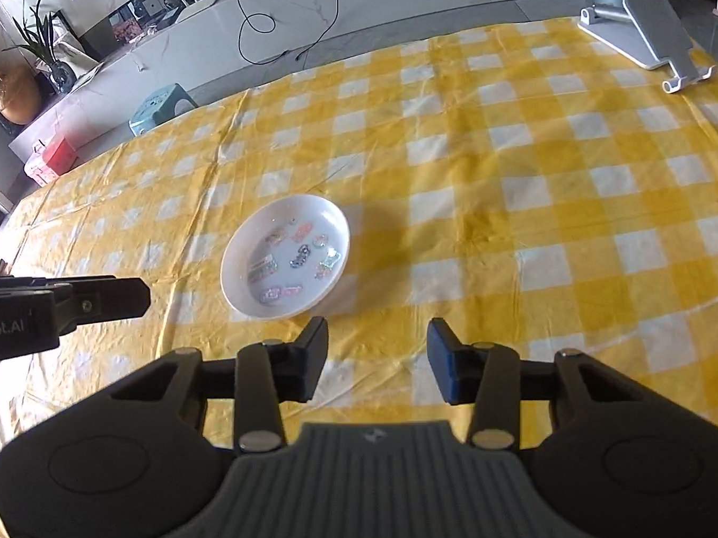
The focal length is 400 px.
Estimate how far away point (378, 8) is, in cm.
125.9
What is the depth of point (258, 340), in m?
0.24
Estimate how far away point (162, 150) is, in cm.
43.4
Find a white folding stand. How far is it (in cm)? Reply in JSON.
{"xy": [644, 31], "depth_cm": 25.4}
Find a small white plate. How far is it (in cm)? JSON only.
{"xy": [285, 258], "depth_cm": 26.9}
